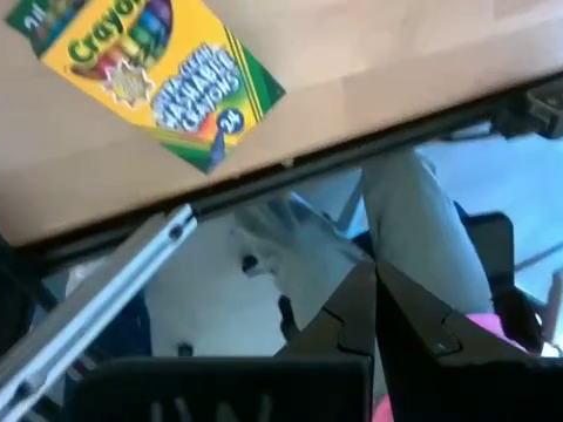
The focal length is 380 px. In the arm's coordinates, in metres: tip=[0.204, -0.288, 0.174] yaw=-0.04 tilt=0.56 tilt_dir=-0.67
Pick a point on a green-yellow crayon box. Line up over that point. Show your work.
Green-yellow crayon box: pixel (147, 53)
Going straight down, the gripper lands at: (229, 102)
Offset right in the image ~ -0.035 m
Offset up in the image ~ 0.032 m
Image right, in the arm's axes = (cos(yaw), sin(yaw)) = (cos(-0.04), sin(-0.04)) = (0.999, -0.040)
Image up, in the arm's axes = (-sin(yaw), cos(yaw)) = (0.040, 0.999)
Move = offset right * image right + offset up * image up = -0.035 * (0.999, -0.040) + 0.032 * (0.040, 0.999) = (-0.034, 0.033) m
Goal = tip + move = (0.204, -0.288) + (-0.034, 0.033) = (0.170, -0.255) m
Distance to move = sqrt((-0.034)**2 + 0.033**2) = 0.047 m
Lined up to begin with (within 0.02 m)? 0.047 >= 0.02, so no
